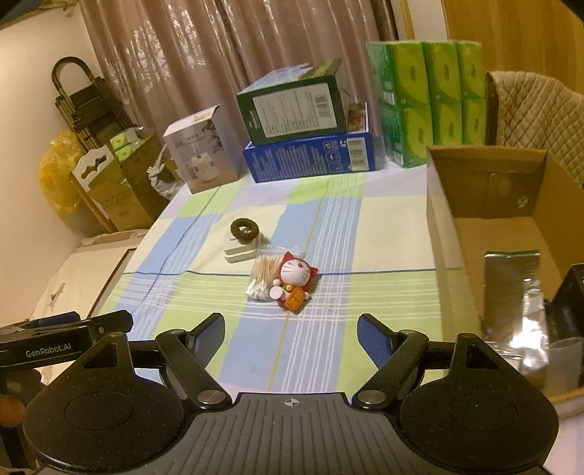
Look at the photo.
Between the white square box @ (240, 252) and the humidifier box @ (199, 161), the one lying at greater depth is the humidifier box.
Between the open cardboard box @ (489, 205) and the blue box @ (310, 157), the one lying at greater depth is the blue box.
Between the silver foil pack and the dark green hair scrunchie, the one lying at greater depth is the dark green hair scrunchie.
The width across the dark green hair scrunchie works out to 4.3 cm.
